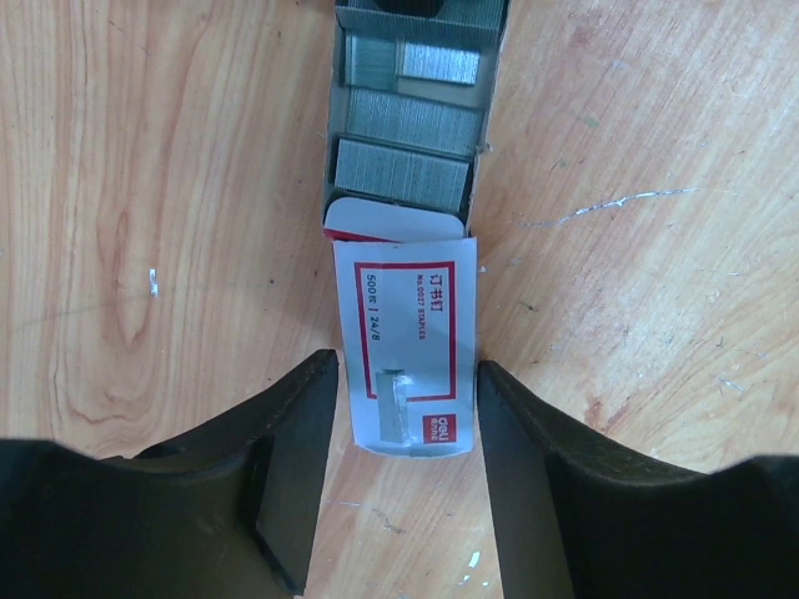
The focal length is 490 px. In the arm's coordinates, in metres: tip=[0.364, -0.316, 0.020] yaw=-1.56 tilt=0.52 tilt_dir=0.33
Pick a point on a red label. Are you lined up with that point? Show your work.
Red label: at (440, 427)
Where the gripper would land: (404, 364)
Offset right in the picture ≈ 0.013 m
Offset up in the picture ≈ -0.015 m
Picture right, in the arm's axes = (cos(yaw), sin(yaw)) = (cos(-1.56), sin(-1.56)) = (0.011, -1.000)
Picture up, in the arm's axes = (-sin(yaw), cos(yaw)) = (1.000, 0.011)
Move = offset right × picture right + offset up × picture up = 0.013 × (0.011, -1.000) + (-0.015) × (1.000, 0.011) = (-0.015, -0.013) m
Goal = tip + move = (0.364, -0.316) + (-0.015, -0.013) = (0.349, -0.329) m
Distance to move = √((-0.015)² + (-0.013)²) = 0.01985 m
Lined up (within 0.02 m)? 0.01985 < 0.02, so yes
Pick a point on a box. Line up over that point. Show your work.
Box: at (412, 90)
Where the gripper would land: (404, 364)
Offset right in the picture ≈ 0.002 m
Offset up in the picture ≈ 0.077 m
Picture right, in the arm's axes = (cos(yaw), sin(yaw)) = (cos(-1.56), sin(-1.56)) = (0.011, -1.000)
Picture up, in the arm's axes = (-sin(yaw), cos(yaw)) = (1.000, 0.011)
Move = offset right × picture right + offset up × picture up = 0.002 × (0.011, -1.000) + 0.077 × (1.000, 0.011) = (0.077, -0.001) m
Goal = tip + move = (0.364, -0.316) + (0.077, -0.001) = (0.441, -0.317) m
Distance to move = √(0.077² + (-0.001)²) = 0.077 m
Lined up before the move (within 0.02 m)? 0.077 ≥ 0.02, so no
